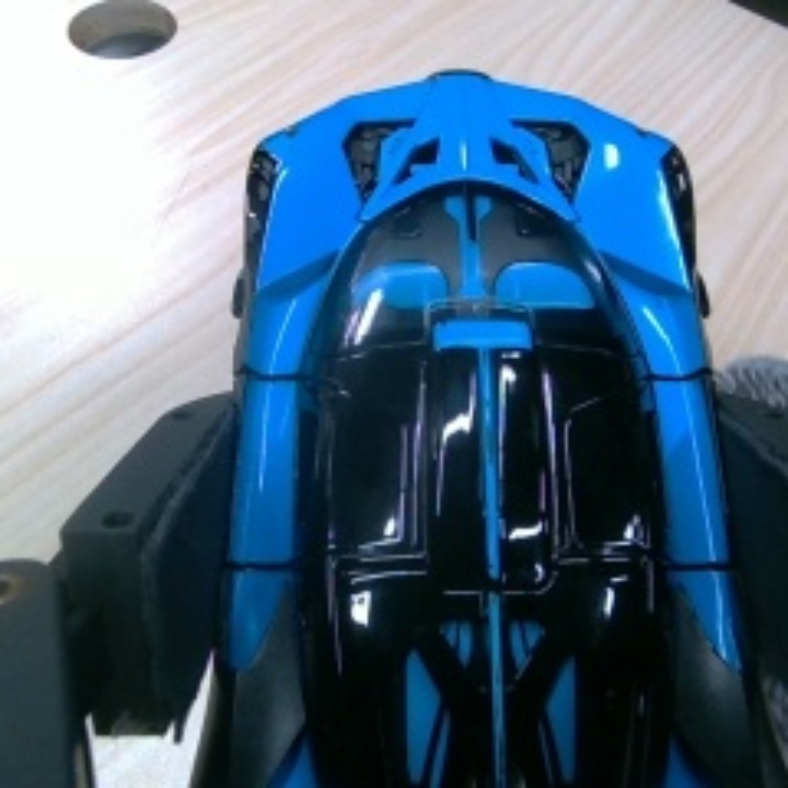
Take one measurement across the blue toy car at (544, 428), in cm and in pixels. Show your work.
Actual size ≈ 5.5 cm
Edges: (241, 428), (710, 428)
Size in pixels = 710 - 241 = 469 px
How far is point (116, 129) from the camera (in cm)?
29.6
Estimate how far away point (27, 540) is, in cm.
20.2
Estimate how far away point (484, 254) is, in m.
0.09
